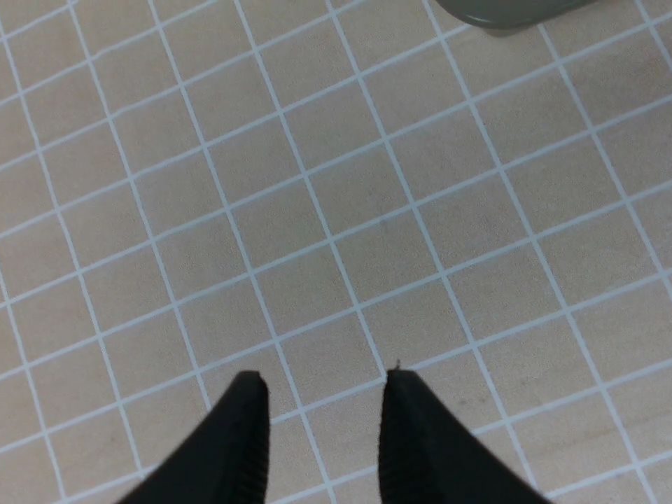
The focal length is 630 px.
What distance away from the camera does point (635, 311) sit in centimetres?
31.3

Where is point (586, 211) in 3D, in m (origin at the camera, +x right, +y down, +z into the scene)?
(0.125, -0.020, 0.322)

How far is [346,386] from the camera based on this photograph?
0.330 meters

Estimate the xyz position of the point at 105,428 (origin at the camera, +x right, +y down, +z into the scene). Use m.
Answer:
(-0.128, 0.098, 0.347)

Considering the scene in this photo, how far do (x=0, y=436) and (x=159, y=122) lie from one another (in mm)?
202

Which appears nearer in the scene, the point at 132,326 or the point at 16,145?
the point at 132,326

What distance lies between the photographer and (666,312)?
31.1 cm

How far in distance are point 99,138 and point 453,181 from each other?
0.205 meters

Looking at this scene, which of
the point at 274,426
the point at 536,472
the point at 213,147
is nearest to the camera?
the point at 536,472

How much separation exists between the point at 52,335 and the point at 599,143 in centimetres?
31.5

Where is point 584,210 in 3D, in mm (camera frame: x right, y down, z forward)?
(124, -21, 323)

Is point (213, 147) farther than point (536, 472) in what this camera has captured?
Yes

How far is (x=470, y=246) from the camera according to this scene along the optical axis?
0.329 metres

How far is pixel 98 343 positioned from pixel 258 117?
0.157 m

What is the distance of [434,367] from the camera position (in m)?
0.324

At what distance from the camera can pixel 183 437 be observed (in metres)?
0.340

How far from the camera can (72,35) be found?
1.247 ft

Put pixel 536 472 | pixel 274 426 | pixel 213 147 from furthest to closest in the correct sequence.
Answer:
pixel 213 147
pixel 274 426
pixel 536 472

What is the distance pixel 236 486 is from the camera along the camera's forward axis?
0.078 m

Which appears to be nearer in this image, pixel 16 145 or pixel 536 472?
pixel 536 472

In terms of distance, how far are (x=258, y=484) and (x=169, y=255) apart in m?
0.270

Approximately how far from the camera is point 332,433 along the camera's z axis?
327 millimetres

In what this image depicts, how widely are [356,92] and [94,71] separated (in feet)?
0.523
